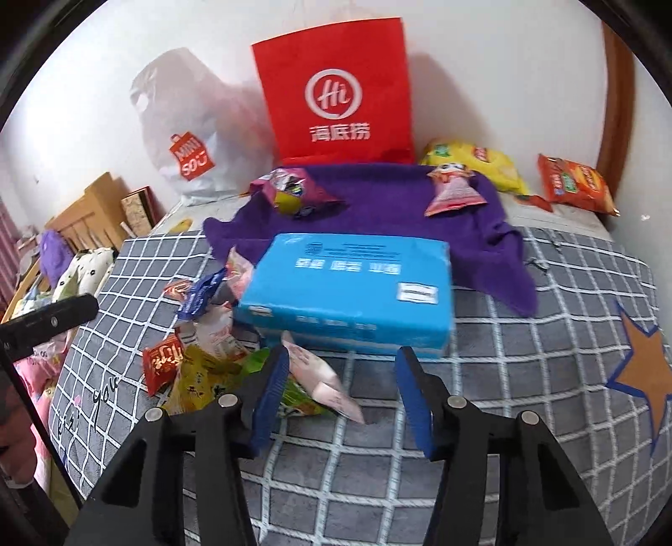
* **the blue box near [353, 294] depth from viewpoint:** 0.176 meters
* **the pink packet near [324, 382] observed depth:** 0.149 meters
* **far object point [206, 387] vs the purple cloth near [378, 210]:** The purple cloth near [378, 210]
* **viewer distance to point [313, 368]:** 0.156 meters
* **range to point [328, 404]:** 0.144 meters
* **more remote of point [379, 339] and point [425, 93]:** Point [425, 93]
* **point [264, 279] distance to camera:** 0.197 meters
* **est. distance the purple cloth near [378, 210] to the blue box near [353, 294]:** 0.196 meters
